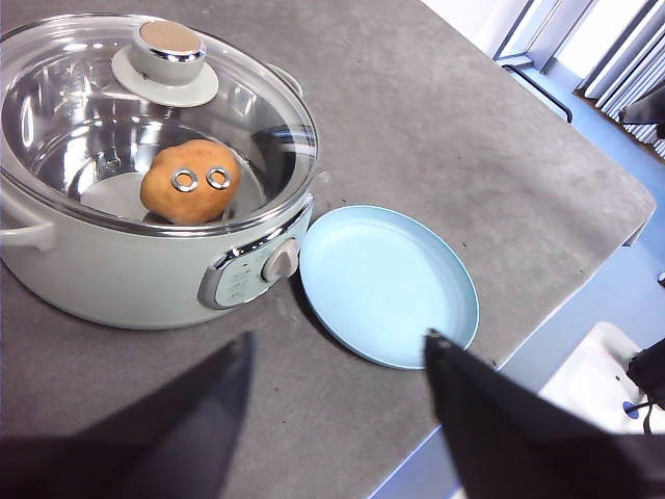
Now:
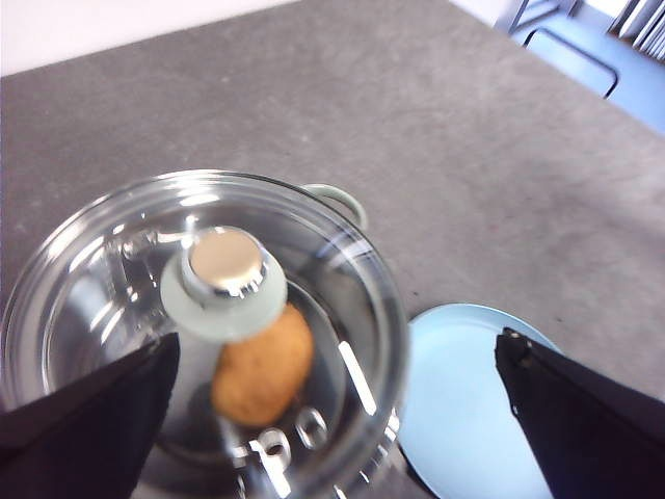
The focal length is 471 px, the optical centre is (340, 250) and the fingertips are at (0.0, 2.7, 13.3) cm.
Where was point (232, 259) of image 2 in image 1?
[176, 43]
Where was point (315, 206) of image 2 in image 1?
[260, 73]
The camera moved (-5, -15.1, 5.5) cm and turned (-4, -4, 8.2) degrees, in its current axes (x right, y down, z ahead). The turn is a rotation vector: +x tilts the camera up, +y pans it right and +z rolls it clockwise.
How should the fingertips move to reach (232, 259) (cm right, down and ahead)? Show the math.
In image 1: (176, 43)
Lens distortion: small
Without the rotation = (176, 43) rotated by (4, 4, -8.2) degrees = (177, 32)
Shift in y = 32 - 259 = -227 px
Pixels from centre = 32 - 250 = -218 px
Depth = (focal length * move down - pixels from centre * move ahead) / shift = (471 * (-15.1) - (-218) * 5.5) / (-227) = (-7112.1 - (-1199)) / (-227) = -5913.1 / (-227) = 26.0 cm
Right of the camera = (x - centre x) * depth / focal length = (232 - 340) * 26.0 / 471 = -6.0 cm
Down from the camera = (y - centre y) * depth / focal length = (259 - 250) * 26.0 / 471 = 0.5 cm
From the fingertips = (right, down, depth) - fingertips = (-6.0, 0.5, 26.0) - (0.0, 2.7, 13.3) = (-6.0, -2.2, 12.7) cm
Between the fingers? no
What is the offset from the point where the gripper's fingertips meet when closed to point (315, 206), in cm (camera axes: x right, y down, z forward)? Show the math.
In image 1: (260, 73)
Lens distortion: small
Without the rotation = (260, 73) rotated by (4, 4, -8.2) degrees = (265, 48)
Shift in y = 48 - 206 = -158 px
Pixels from centre = 48 - 250 = -202 px
Depth = (focal length * move down - pixels from centre * move ahead) / shift = (471 * (-15.1) - (-202) * 5.5) / (-158) = (-7112.1 - (-1111)) / (-158) = -6001.1 / (-158) = 38.0 cm
Right of the camera = (x - centre x) * depth / focal length = (315 - 340) * 38.0 / 471 = -2.0 cm
Down from the camera = (y - centre y) * depth / focal length = (206 - 250) * 38.0 / 471 = -3.5 cm
From the fingertips = (right, down, depth) - fingertips = (-2.0, -3.5, 38.0) - (0.0, 2.7, 13.3) = (-2.0, -6.2, 24.7) cm
Between the fingers? no
